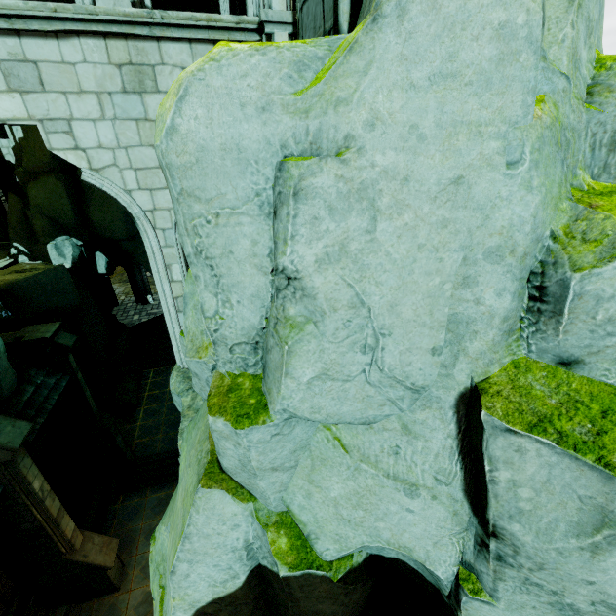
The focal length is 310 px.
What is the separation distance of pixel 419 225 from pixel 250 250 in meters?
1.35

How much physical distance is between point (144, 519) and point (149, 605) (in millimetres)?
3387

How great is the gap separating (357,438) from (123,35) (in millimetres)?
7324

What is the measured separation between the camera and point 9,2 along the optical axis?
4759 mm

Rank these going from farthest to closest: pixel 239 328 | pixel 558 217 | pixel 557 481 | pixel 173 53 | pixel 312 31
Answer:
pixel 173 53 > pixel 312 31 > pixel 239 328 > pixel 558 217 > pixel 557 481

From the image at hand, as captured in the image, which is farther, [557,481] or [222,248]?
[222,248]

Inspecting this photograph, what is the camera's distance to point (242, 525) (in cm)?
348

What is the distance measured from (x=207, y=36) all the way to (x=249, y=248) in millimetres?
5423

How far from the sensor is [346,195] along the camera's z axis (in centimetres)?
216

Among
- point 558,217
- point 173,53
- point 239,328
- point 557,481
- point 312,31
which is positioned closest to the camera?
point 557,481

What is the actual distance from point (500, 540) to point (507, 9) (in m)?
3.57

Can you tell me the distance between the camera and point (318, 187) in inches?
84.4

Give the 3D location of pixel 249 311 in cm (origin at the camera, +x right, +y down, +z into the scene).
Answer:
(-54, 3, 287)

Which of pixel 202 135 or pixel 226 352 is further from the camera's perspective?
pixel 226 352

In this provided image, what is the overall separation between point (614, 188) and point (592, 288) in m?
1.01

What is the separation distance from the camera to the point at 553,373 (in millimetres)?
2260

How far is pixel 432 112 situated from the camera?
2.01 metres

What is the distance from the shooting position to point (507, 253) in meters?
2.17

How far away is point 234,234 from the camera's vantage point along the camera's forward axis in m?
2.60

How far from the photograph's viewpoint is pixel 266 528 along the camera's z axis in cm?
348

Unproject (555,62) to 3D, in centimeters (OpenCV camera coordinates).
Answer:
(176, -175, 223)

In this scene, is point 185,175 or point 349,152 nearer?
point 349,152

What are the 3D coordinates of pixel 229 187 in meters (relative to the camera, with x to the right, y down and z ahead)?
(-0.62, -0.94, 2.45)
